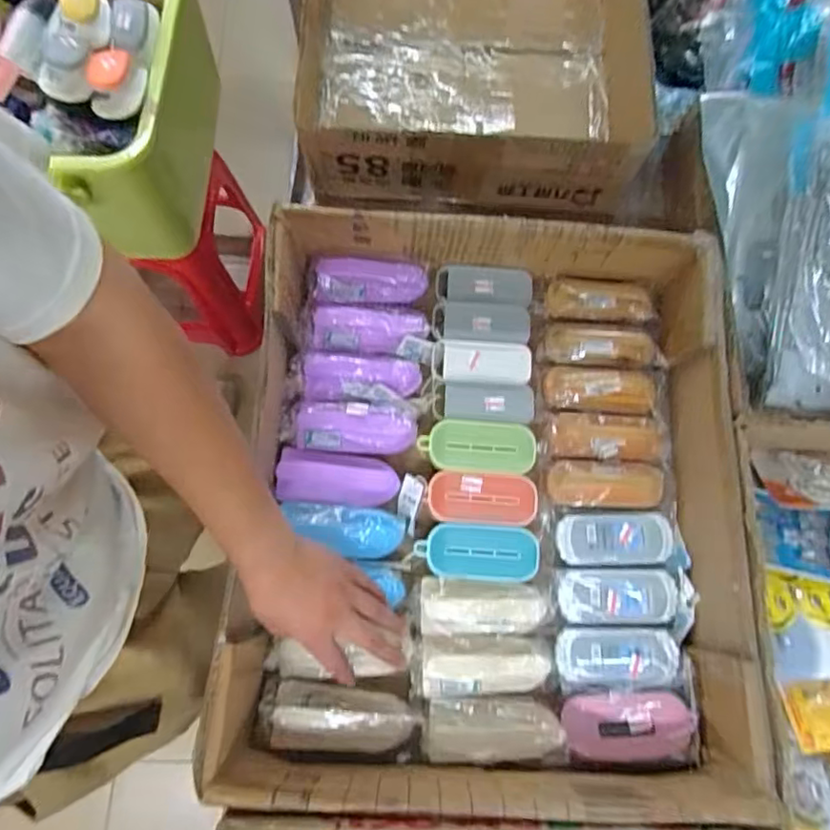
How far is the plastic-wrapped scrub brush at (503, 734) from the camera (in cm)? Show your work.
Edges: (421, 733), (564, 731)
Real size across the line of sight ≈ 14.3 cm
Apparent size = √((564 − 421)² + (733 − 731)²) = 143 px
Focal length ≈ 590 px
Distance from the camera = focal length × real size ÷ apparent size = 590 × 14.3 ÷ 143 = 59.0 cm
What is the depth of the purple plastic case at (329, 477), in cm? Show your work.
Edges: (274, 473), (400, 482)
Real size across the line of sight ≈ 13.9 cm
Apparent size = √((400 − 274)² + (482 − 473)²) = 126 px
Distance from the camera = focal length × real size ÷ apparent size = 590 × 13.9 ÷ 126 = 65.1 cm
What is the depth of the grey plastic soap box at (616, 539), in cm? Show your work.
Edges: (555, 539), (678, 539)
Real size across the line of sight ≈ 13.8 cm
Apparent size = 678 − 555 = 123 px
Distance from the camera = focal length × real size ÷ apparent size = 590 × 13.8 ÷ 123 = 66.2 cm
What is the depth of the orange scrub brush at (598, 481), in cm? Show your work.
Edges: (545, 482), (665, 487)
Real size across the line of sight ≈ 13.7 cm
Apparent size = √((665 − 545)² + (487 − 482)²) = 120 px
Distance from the camera = focal length × real size ÷ apparent size = 590 × 13.7 ÷ 120 = 67.4 cm
